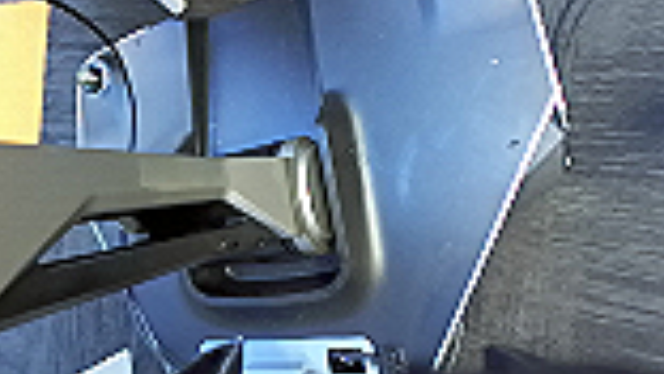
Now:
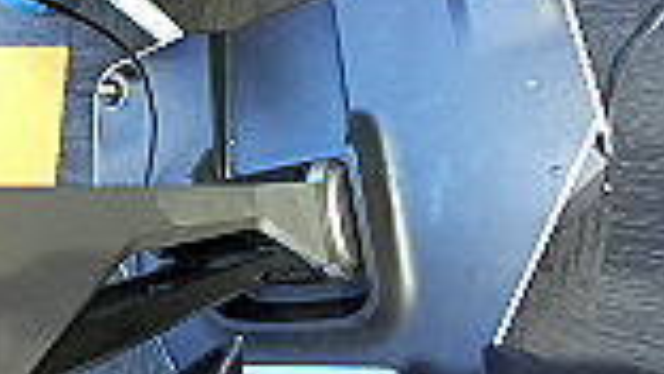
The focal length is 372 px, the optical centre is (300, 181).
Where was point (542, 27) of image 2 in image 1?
[502, 6]
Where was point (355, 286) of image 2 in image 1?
[328, 262]
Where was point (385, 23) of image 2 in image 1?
[355, 7]
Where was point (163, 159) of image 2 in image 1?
[144, 146]
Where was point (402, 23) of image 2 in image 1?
[371, 6]
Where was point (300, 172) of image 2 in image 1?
[271, 150]
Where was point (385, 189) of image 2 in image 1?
[355, 166]
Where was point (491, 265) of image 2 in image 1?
[455, 236]
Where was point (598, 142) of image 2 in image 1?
[555, 116]
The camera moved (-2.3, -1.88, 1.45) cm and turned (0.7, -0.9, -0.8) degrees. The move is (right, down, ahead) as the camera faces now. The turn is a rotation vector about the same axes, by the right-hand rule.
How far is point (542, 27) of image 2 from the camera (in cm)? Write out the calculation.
Same point in image 1: (502, 6)
Lens distortion: small
Corrected for the turn = (502, 6) rotated by (-0.7, 0.9, 0.8) degrees = (511, 13)
Parallax in x = 511 - 542 = -31 px
Pixels from centre = 511 - 300 = 211 px
Depth = (focal length × move right - pixels from centre × move ahead) / parallax = (372 × (-2.3) - 211 × 1.45) / (-31) = (-855.6 - 305.95) / (-31) = -1161.55 / (-31) = 37.5 cm
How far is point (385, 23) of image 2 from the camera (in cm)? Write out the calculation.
Same point in image 1: (355, 7)
Lens distortion: small
Corrected for the turn = (355, 7) rotated by (-0.7, 0.9, 0.8) degrees = (363, 13)
Parallax in x = 363 - 385 = -22 px
Pixels from centre = 363 - 300 = 63 px
Depth = (focal length × move right - pixels from centre × move ahead) / parallax = (372 × (-2.3) - 63 × 1.45) / (-22) = (-855.6 - 91.35) / (-22) = -946.95 / (-22) = 43.0 cm
